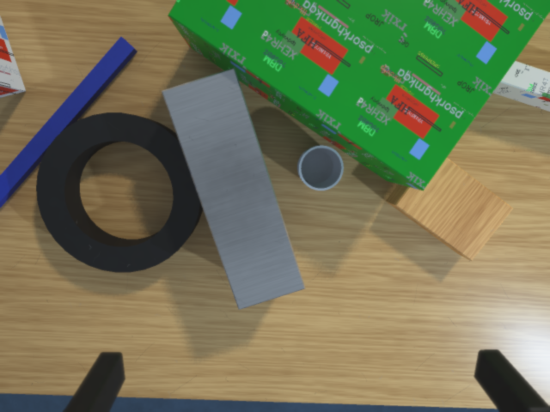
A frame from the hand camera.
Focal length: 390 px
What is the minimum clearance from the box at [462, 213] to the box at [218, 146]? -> ~8.2cm.
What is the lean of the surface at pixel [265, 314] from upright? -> ~90°.
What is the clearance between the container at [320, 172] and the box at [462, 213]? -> ~4.6cm.
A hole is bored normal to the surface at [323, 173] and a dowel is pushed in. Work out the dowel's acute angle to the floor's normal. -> ~1°.
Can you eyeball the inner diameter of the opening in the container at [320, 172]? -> ~2.9cm.
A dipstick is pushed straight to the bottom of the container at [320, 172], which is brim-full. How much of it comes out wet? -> ~2.4cm.
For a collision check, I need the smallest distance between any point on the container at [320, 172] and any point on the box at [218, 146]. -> ~2.1cm.
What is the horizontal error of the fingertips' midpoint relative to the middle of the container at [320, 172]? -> ~5.5cm.
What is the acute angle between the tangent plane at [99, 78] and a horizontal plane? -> ~1°.
